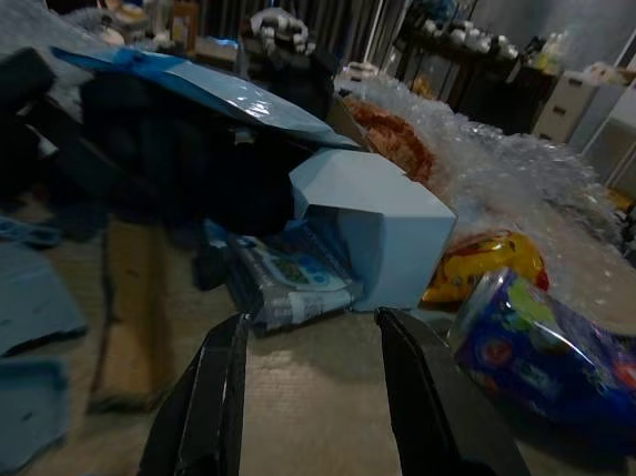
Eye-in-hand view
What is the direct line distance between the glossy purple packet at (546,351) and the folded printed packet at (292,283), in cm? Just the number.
13
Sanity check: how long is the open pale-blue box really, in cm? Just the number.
11
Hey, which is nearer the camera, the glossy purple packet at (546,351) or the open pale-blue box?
glossy purple packet
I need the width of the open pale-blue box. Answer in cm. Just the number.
7
